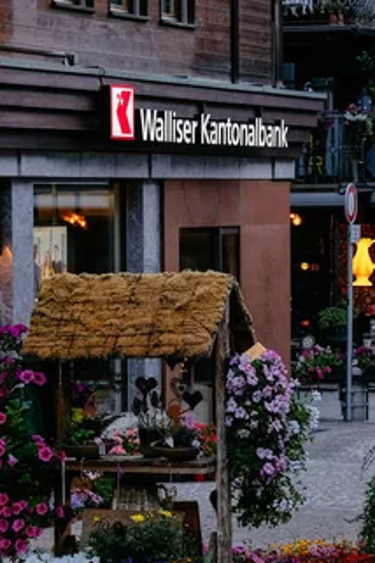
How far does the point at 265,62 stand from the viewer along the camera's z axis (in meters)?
30.2

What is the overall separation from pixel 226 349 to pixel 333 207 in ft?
87.0

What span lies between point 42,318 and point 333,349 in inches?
881

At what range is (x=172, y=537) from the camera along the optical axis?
572 inches

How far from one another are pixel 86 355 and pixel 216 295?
36.3 inches

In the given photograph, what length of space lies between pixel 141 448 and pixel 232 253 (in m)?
14.2

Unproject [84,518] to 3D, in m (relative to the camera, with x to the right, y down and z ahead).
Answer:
(-0.71, 1.64, 15.52)

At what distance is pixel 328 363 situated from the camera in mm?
32374

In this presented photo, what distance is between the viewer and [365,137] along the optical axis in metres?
41.8

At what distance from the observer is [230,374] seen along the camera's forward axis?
1471cm

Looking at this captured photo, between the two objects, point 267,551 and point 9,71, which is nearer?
point 267,551

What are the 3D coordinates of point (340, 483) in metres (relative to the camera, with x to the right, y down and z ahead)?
(1.64, 2.15, 23.88)

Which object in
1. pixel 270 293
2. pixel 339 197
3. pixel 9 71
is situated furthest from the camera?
pixel 339 197

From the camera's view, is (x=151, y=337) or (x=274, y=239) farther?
(x=274, y=239)

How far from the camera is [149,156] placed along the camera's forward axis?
87.7 feet

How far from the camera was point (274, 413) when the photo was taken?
14617 millimetres

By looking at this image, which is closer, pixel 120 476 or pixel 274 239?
pixel 120 476

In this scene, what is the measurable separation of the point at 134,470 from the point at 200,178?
44.3 ft

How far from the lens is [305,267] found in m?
44.3

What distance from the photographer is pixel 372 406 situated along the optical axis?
3361cm

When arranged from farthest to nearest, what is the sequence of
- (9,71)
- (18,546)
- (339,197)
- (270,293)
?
1. (339,197)
2. (270,293)
3. (9,71)
4. (18,546)

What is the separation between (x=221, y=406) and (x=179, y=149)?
12857mm

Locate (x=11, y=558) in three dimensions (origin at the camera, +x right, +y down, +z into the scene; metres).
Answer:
(-1.12, 1.75, 14.21)
